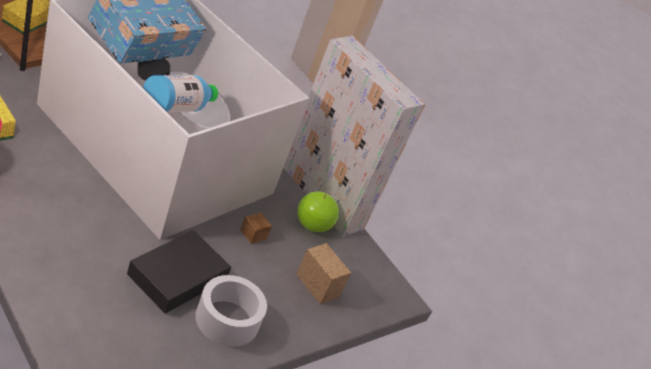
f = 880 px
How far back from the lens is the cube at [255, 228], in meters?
Roughly 1.46 meters

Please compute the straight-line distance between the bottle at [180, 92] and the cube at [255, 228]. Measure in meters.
Roughly 0.26 meters

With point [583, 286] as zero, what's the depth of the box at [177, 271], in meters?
Roughly -1.44 meters

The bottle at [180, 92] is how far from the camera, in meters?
Roughly 1.41 meters

